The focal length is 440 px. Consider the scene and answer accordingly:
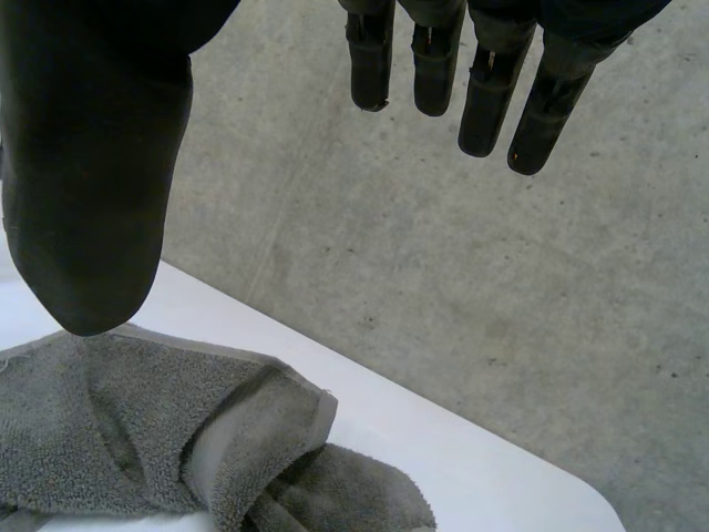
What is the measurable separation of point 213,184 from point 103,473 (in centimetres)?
52.9

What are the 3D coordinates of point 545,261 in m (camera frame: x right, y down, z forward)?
(0.289, -0.002, 0.646)

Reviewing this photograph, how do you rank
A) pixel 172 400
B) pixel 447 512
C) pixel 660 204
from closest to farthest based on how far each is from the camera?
1. pixel 172 400
2. pixel 447 512
3. pixel 660 204

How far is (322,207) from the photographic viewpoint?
2.341 ft

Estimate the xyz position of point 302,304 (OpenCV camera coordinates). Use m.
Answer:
(-0.081, 0.071, 0.745)

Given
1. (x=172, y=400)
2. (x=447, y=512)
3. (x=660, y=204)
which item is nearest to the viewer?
(x=172, y=400)

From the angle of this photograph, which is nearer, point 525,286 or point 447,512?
point 447,512

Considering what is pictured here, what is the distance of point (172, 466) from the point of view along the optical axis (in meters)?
0.321

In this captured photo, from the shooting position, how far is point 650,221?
1.990 ft

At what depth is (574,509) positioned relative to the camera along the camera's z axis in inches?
22.89

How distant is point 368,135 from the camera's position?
681mm

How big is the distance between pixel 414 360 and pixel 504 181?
31.4 centimetres

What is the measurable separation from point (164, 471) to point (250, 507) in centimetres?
7.0

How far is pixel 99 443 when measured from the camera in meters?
0.314

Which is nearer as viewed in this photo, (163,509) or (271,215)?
(163,509)

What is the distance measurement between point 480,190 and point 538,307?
0.199 metres

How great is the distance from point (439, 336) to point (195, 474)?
45.9 cm

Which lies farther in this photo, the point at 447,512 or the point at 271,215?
the point at 271,215

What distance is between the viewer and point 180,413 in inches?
12.56

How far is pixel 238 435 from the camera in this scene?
1.052 ft

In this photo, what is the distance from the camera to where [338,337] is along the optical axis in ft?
2.424

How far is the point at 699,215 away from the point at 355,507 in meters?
0.597

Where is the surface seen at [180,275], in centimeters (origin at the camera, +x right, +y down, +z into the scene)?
(-29.8, 2.3, 76.2)
